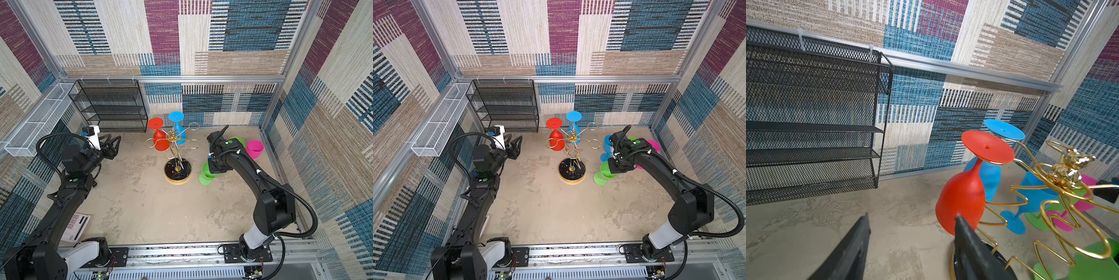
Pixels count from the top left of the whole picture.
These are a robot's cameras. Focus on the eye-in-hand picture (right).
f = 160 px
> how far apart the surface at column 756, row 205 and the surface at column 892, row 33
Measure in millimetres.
about 541 mm
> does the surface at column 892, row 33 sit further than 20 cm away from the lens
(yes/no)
yes
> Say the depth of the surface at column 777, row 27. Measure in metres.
about 0.241 m
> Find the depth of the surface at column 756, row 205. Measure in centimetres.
about 35.1 cm
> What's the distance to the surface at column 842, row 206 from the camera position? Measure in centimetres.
about 42.0 cm
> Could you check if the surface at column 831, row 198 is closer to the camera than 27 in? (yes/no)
yes
